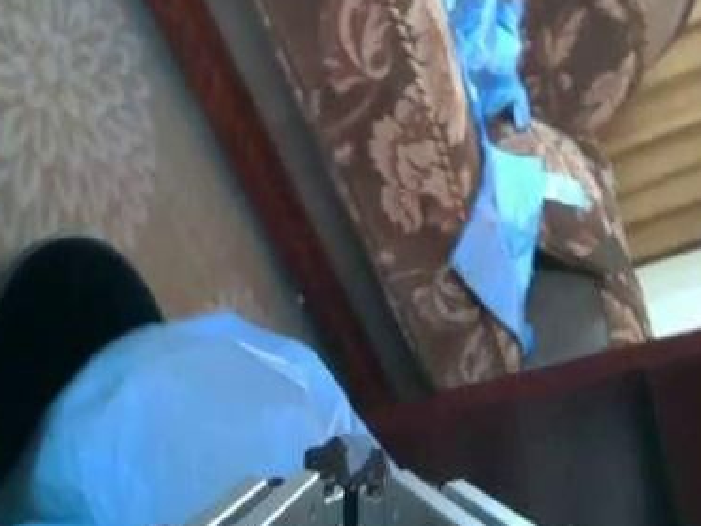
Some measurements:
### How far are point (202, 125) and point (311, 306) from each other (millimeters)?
353 mm

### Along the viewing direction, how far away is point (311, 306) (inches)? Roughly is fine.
50 in

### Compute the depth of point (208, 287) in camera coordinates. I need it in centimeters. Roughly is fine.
109 cm

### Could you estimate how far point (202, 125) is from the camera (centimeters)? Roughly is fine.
115 cm

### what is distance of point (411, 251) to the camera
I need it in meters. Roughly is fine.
1.08 m

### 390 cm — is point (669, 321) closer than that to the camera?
Yes

